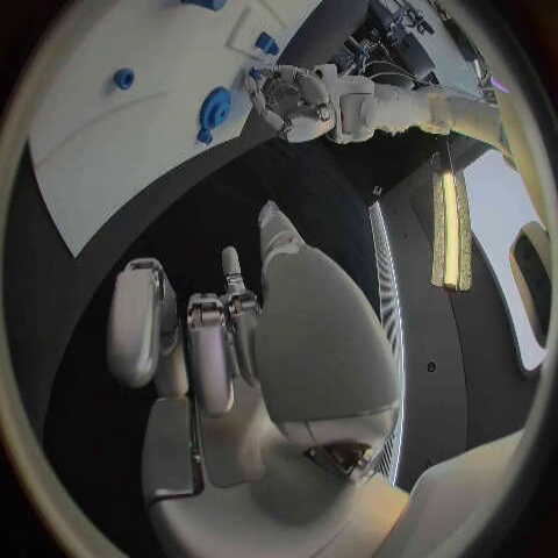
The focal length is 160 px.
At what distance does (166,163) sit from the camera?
178mm
